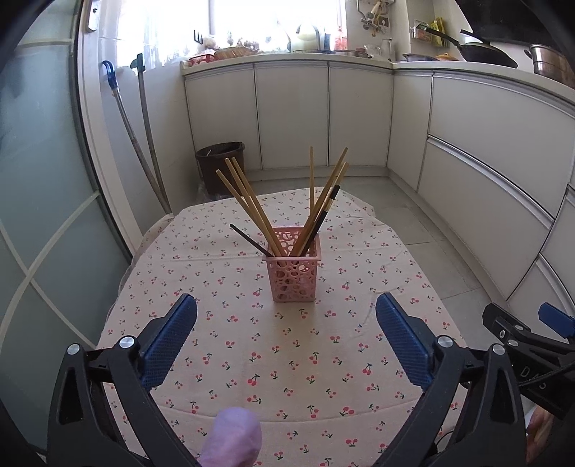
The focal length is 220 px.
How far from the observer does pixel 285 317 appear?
33.2 centimetres

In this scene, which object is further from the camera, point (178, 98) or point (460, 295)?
point (178, 98)

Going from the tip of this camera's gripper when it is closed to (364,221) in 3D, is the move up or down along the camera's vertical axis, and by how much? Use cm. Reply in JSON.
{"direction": "up", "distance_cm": 6.7}

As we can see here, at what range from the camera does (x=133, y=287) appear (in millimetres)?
375

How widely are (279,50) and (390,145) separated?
114.0cm

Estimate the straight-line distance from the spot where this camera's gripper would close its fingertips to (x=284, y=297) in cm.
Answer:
22.9

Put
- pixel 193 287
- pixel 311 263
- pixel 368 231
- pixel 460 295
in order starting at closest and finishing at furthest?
1. pixel 311 263
2. pixel 193 287
3. pixel 368 231
4. pixel 460 295

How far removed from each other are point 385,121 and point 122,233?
1418mm

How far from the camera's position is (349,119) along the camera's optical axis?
3.771 ft

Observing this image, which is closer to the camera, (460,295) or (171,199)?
(460,295)

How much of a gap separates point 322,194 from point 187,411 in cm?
35.9

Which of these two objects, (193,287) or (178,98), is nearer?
(193,287)

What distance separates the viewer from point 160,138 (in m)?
0.803

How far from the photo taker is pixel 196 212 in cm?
60.3

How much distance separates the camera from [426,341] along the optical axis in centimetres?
6.6

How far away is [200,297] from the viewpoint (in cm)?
36.5

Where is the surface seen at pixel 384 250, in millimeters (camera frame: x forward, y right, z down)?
(442, 206, 33)

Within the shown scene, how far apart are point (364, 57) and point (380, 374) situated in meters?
1.611

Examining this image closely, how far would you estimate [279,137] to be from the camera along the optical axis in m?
1.208

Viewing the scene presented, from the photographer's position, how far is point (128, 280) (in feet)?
1.287

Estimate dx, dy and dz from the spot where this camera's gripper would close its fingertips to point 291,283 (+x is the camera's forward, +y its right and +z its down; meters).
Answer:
(0.196, 0.007, 0.038)

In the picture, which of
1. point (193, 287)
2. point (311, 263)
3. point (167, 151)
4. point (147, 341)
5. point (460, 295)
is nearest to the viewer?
point (147, 341)

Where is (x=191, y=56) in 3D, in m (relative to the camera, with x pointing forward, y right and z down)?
(0.967, -0.609, -1.128)

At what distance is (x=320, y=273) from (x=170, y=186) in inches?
33.46

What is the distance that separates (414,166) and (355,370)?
43.52 inches

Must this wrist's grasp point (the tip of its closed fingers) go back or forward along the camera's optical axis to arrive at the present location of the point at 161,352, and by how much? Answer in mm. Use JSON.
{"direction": "back", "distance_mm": 61}

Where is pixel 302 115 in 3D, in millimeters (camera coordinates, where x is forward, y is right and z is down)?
(1132, 81, -677)
